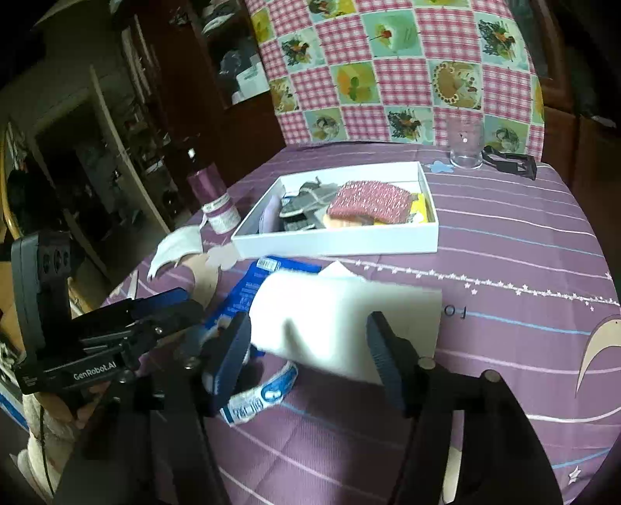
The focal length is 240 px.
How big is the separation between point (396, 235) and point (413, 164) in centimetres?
19.6

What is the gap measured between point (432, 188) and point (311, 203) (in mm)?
211

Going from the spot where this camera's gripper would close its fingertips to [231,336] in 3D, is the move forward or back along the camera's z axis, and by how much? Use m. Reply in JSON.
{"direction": "back", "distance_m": 0.039}

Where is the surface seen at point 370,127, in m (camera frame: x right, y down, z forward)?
(0.167, -0.342, 0.558)

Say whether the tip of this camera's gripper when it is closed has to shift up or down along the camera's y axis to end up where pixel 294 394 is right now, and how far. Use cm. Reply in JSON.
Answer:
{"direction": "down", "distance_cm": 7.8}

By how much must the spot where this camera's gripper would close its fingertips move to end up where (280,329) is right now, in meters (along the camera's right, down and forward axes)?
(-0.021, 0.018, 0.042)

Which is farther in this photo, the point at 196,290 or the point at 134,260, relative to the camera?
the point at 134,260

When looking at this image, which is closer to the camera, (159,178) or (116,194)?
(159,178)

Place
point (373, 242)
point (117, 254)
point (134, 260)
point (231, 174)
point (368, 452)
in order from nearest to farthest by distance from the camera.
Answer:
point (368, 452) → point (373, 242) → point (231, 174) → point (134, 260) → point (117, 254)

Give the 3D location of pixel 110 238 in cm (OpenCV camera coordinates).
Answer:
(-315.1, -28.5, 284.3)

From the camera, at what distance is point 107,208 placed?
8.985 feet

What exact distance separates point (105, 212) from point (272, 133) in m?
3.728

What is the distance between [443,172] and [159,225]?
7.473ft

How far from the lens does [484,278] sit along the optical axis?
19.8 cm

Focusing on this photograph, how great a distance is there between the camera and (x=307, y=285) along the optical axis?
0.602 feet

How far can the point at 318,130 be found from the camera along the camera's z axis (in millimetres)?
646

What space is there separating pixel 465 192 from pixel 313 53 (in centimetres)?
49.6

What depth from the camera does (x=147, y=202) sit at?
1738 millimetres

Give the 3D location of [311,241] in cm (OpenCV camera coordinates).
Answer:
(0.5, -1.8, 28.5)

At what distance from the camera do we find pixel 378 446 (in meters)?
0.124

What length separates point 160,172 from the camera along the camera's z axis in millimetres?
2119

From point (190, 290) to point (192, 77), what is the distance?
3.133 feet

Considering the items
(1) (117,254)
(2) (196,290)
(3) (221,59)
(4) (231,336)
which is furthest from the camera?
(1) (117,254)

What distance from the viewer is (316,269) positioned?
281 millimetres

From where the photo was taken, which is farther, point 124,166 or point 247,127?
point 124,166

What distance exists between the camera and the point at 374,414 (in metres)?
0.145

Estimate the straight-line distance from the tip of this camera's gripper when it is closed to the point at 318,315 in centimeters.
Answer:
3.3
